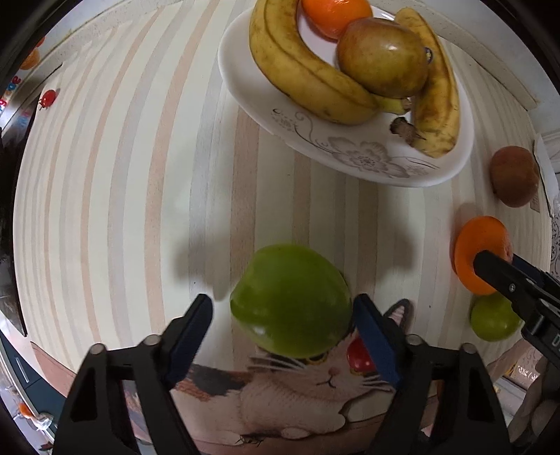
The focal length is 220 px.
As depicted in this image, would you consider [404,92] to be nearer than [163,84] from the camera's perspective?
Yes

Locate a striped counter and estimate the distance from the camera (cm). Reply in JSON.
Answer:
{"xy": [122, 193], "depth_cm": 12.6}

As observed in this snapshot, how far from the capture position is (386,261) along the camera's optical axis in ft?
0.45

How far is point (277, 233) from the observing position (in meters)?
0.13

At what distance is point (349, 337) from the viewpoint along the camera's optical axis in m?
0.14

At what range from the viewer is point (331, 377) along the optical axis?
0.14 metres

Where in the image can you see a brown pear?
[383, 57]

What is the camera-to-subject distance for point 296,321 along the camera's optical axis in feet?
0.27

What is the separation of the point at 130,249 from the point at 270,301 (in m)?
0.12

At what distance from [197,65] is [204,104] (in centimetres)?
4.9

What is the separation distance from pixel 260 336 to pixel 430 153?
0.476 ft

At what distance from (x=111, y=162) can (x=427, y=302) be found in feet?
0.92

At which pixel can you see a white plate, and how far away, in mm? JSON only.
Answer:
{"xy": [367, 161], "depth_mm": 117}

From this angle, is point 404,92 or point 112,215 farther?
point 112,215

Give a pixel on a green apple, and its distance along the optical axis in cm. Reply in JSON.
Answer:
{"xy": [290, 300], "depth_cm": 8.4}

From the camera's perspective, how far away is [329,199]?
0.438ft

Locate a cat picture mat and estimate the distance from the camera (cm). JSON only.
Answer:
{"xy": [298, 391], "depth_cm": 13.5}

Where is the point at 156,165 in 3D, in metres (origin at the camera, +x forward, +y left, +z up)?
(0.127, 0.088, 0.051)

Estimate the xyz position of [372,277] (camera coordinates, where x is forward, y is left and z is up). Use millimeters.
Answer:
(136, -62, -27)

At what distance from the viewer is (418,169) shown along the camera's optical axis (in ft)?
0.37

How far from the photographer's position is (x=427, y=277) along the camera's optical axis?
13.9 cm
